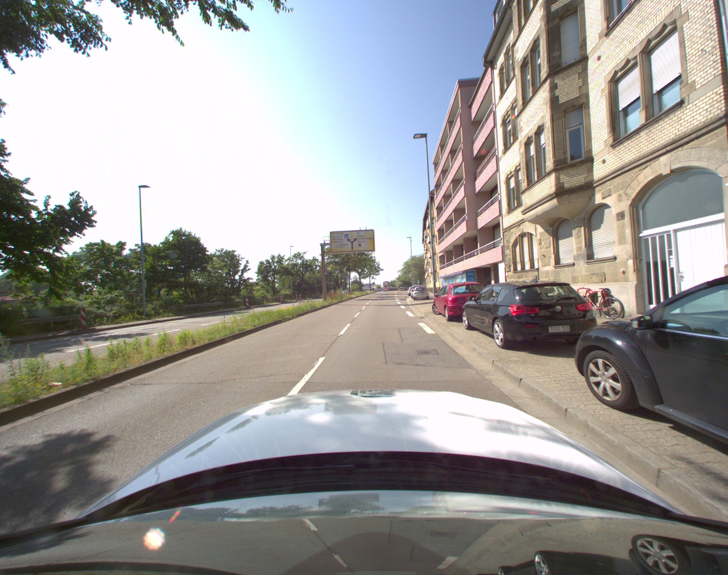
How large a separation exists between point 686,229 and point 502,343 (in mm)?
5604

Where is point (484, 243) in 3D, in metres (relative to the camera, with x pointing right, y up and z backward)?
(8.95, 3.28, -21.19)

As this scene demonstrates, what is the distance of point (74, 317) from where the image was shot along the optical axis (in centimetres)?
1661

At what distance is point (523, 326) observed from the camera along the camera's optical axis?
5357 millimetres

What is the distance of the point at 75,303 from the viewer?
56.4 ft

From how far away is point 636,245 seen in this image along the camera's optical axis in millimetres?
7873

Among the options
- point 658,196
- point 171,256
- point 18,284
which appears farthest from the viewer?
point 171,256

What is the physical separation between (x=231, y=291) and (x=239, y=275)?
2.54 metres

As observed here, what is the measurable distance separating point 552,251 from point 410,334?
770 cm

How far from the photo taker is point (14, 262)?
15568 millimetres

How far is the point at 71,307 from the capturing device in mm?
16739

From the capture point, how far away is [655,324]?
2582 mm

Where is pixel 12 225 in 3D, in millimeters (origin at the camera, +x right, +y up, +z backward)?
(-17199, 2878, -13125)

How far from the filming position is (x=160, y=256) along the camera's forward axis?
25540 millimetres

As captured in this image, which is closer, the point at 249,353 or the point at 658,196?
the point at 249,353

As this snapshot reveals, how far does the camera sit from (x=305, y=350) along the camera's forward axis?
705cm

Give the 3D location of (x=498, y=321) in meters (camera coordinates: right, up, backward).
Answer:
(2.83, -0.76, -5.98)

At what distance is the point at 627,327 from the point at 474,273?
77.7 ft

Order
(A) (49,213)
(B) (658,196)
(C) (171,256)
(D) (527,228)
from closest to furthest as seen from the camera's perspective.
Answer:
(B) (658,196), (D) (527,228), (A) (49,213), (C) (171,256)

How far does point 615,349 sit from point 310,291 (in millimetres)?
65687

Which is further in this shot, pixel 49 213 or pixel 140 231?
pixel 140 231

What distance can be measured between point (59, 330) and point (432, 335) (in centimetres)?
2005

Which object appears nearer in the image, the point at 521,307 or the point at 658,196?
the point at 521,307
